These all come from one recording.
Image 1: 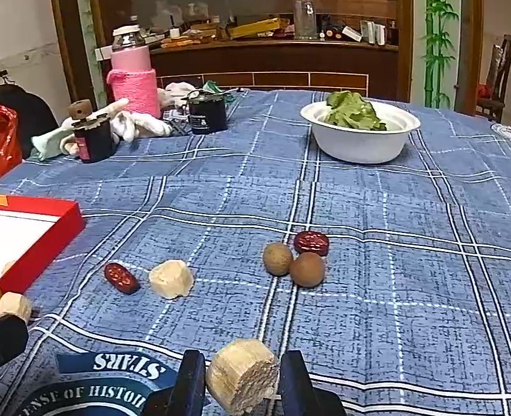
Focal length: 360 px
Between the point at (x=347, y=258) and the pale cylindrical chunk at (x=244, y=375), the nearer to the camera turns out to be the pale cylindrical chunk at (x=244, y=375).
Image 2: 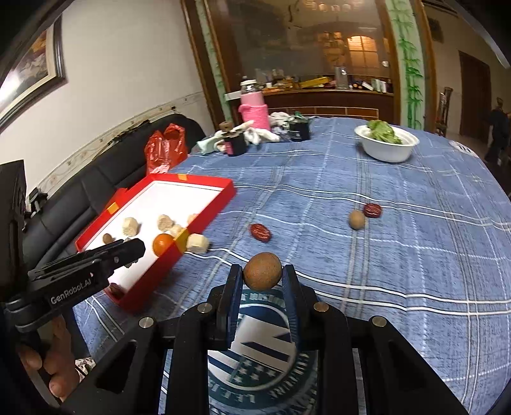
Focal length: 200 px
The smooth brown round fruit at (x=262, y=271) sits 11.9 cm from the camera.
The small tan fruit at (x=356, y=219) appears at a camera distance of 21.9 cm.
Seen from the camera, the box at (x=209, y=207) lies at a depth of 28.4 cm.
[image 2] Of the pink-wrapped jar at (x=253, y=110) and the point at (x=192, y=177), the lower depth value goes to the point at (x=192, y=177).
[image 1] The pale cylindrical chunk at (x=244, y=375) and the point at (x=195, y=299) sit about 14.1 cm from each other.
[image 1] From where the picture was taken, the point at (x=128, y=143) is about 53.0 cm away.
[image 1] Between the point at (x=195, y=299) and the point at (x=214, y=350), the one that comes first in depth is the point at (x=214, y=350).
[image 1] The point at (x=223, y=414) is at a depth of 16.5 cm.
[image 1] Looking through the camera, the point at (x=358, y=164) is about 42.6 cm away.
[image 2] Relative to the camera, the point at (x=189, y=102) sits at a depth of 153.7 cm.
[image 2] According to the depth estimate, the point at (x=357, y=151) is 38.8 cm from the camera.
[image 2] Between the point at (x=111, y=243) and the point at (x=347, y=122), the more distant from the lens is the point at (x=347, y=122).
